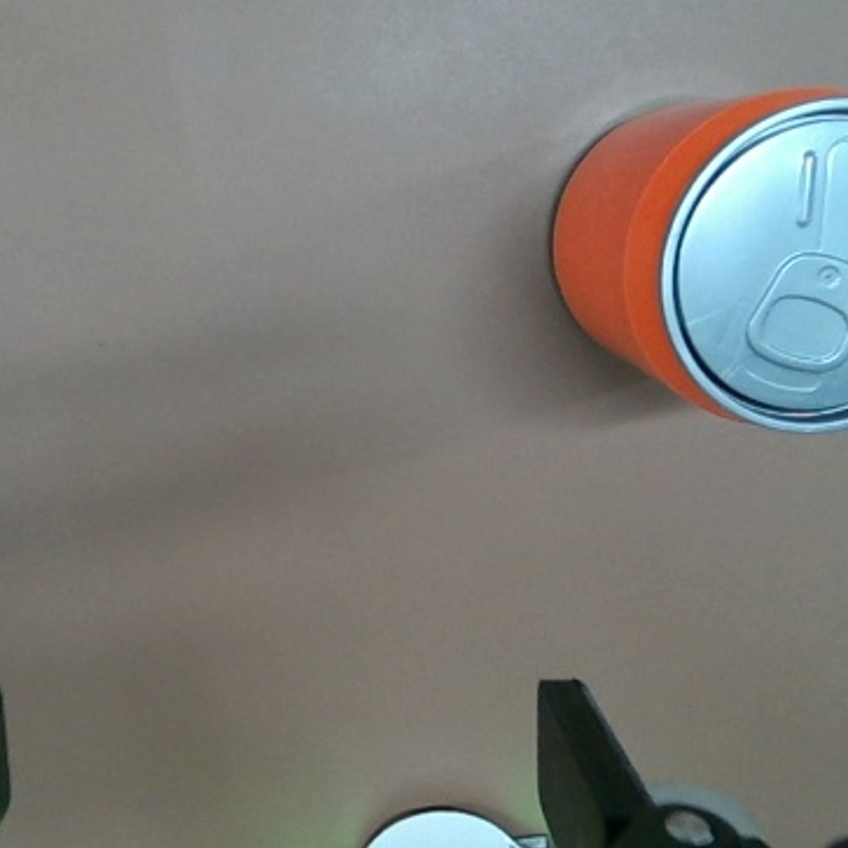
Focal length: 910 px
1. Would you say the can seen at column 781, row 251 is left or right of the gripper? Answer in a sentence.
To center on the can seen at column 781, row 251, the arm must translate right.
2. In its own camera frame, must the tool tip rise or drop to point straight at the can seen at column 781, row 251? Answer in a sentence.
In this camera frame, the fingers aim at the can seen at column 781, row 251 once they move up.
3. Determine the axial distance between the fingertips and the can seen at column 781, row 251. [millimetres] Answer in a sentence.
The forward distance from the fingertips along the tool axis to the can seen at column 781, row 251 is 282 millimeters.
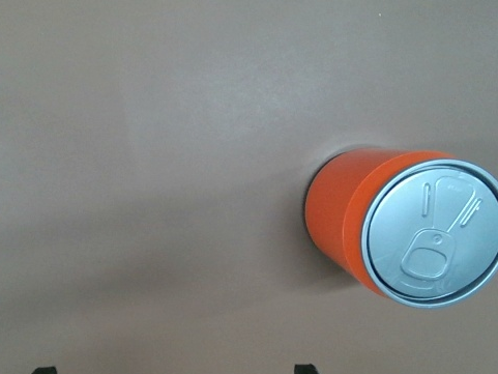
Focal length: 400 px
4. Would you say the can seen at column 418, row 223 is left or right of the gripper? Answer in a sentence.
To center on the can seen at column 418, row 223, the arm must translate right.
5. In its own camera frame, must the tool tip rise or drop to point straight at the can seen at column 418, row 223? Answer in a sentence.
In this camera frame, the fingers aim at the can seen at column 418, row 223 once they move up.
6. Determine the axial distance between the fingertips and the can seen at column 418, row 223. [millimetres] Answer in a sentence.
The forward distance from the fingertips along the tool axis to the can seen at column 418, row 223 is 263 millimeters.
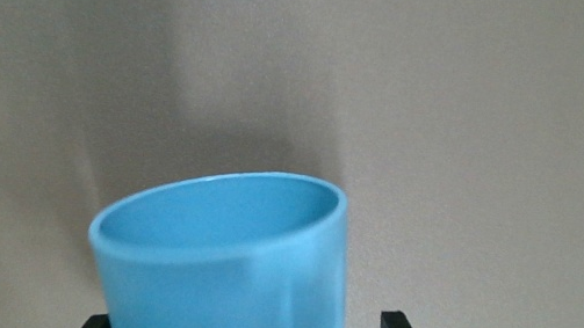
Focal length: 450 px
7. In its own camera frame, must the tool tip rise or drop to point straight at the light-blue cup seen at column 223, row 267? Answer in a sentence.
In this camera frame, the fingers aim at the light-blue cup seen at column 223, row 267 once they move up.
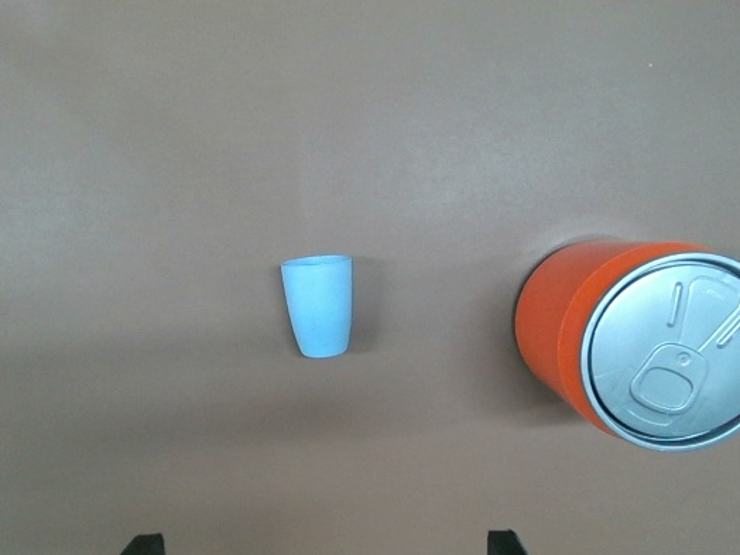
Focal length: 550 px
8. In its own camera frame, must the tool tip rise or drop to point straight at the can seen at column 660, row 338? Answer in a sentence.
In this camera frame, the fingers aim at the can seen at column 660, row 338 once they move up.
